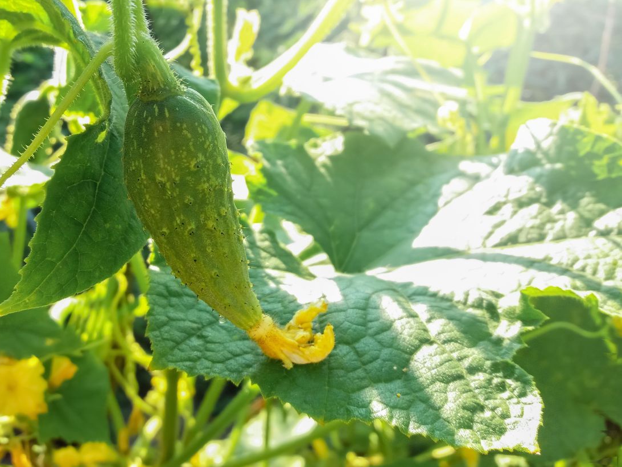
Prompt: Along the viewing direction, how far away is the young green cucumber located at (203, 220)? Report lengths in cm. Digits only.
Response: 26.8

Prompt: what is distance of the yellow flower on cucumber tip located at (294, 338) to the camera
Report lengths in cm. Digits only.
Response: 29.1

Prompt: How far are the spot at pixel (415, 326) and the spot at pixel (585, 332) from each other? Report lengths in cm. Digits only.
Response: 7.7

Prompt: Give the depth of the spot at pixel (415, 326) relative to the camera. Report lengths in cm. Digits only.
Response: 31.4

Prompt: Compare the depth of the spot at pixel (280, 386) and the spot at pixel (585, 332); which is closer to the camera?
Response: spot at pixel (280, 386)

